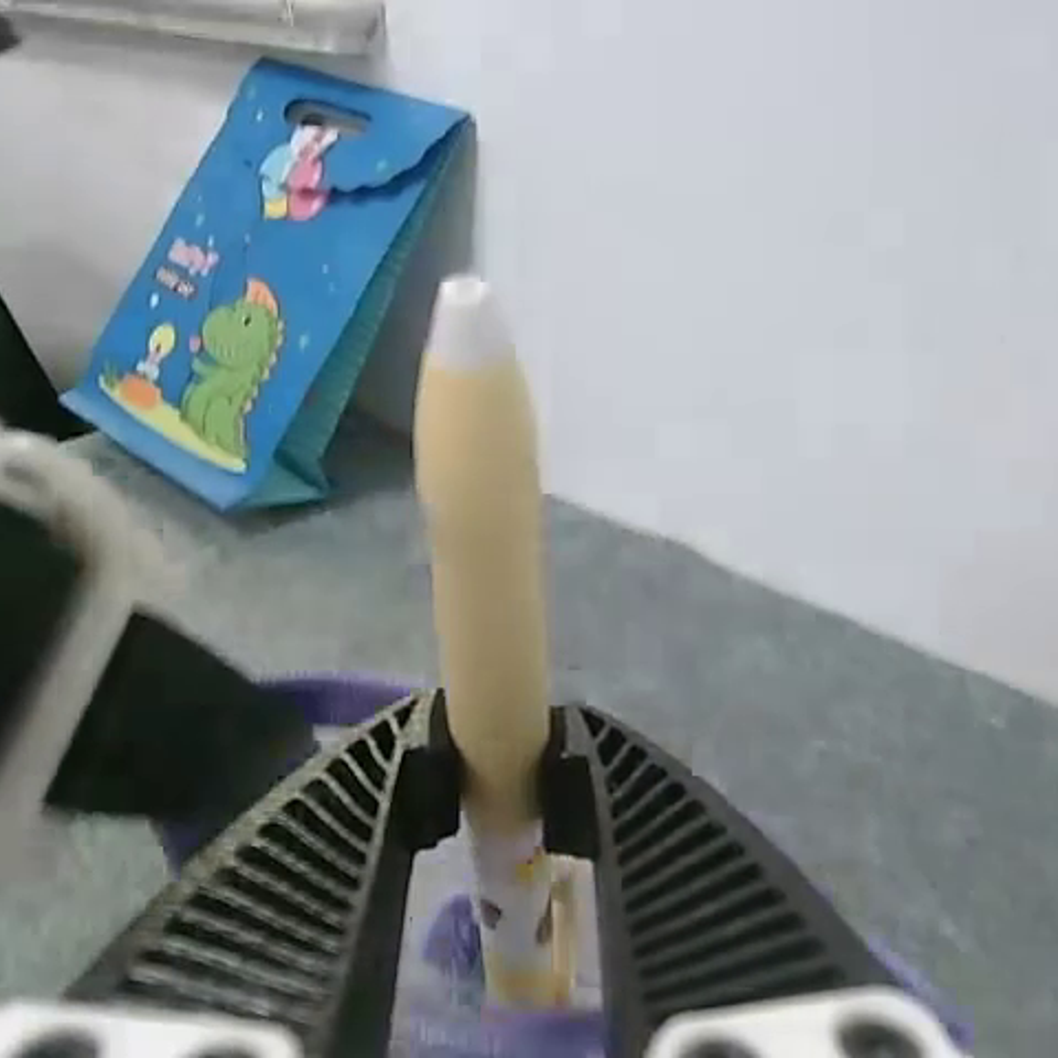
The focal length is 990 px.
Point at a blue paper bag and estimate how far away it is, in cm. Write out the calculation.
Position in the image: (274, 289)
Edge pixels: (175, 481), (392, 90)
Size in pixels = √((392 − 175)² + (481 − 90)²) = 447 px
Physical size ≈ 26.5 cm
Distance = focal length × physical size ÷ size in pixels = 990 × 26.5 ÷ 447 = 58.7 cm
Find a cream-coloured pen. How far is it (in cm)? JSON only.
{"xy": [479, 532], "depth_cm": 10.1}
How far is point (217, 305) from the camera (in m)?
0.62
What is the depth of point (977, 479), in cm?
46.2
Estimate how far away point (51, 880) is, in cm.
35.4
